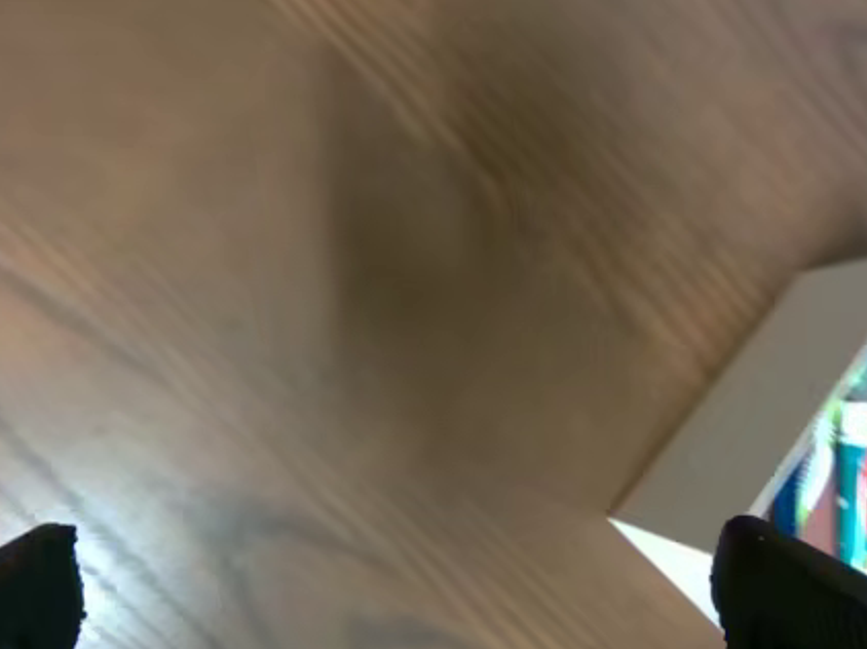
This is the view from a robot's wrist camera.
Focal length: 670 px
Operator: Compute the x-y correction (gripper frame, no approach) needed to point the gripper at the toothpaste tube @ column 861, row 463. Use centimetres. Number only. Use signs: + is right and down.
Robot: (26.9, 16.3)
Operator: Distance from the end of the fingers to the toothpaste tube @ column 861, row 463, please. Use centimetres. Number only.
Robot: 38.9
